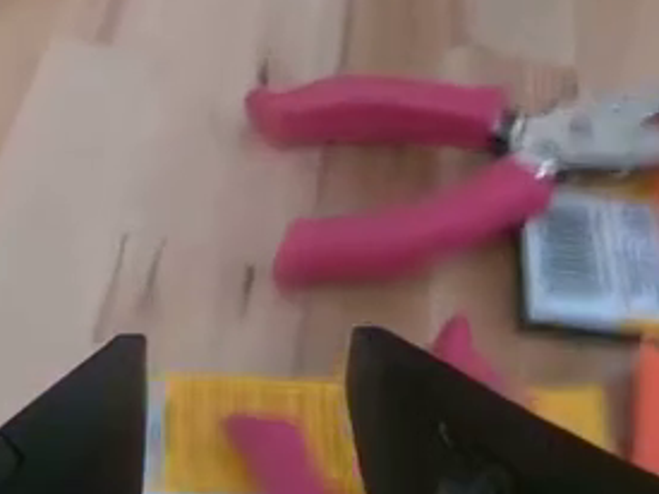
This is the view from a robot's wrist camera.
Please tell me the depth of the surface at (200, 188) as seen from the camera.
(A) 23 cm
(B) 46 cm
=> A
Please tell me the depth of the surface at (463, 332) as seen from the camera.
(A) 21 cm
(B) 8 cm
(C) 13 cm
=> A
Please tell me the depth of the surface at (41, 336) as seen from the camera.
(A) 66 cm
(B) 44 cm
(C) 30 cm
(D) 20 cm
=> D
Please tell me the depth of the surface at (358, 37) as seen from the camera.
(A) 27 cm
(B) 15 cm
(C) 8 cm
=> A
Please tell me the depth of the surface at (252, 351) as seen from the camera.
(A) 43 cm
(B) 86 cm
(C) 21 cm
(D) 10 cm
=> C
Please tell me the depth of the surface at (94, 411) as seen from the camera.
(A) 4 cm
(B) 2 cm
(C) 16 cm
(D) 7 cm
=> D
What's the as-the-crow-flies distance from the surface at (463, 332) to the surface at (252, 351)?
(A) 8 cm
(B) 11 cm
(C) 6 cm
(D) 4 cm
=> C
